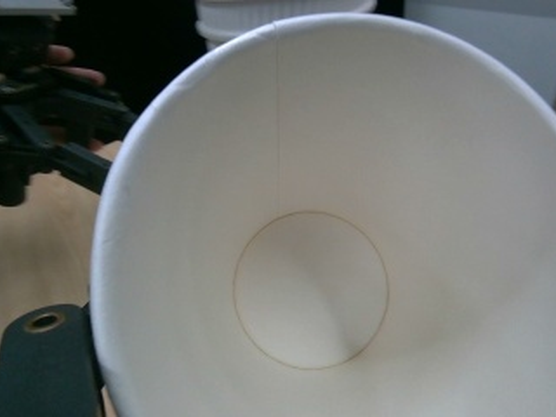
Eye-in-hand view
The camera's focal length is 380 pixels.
**Which is nearer to the camera, would you say: the surface at x=490, y=122 or the surface at x=518, y=47?**
surface at x=490, y=122

**How much distance separates the camera from the surface at x=523, y=198? Answer in inches.**
2.9

**Is the surface at x=494, y=23 nearer the camera than the surface at x=360, y=65, or is it the reverse?**
surface at x=360, y=65

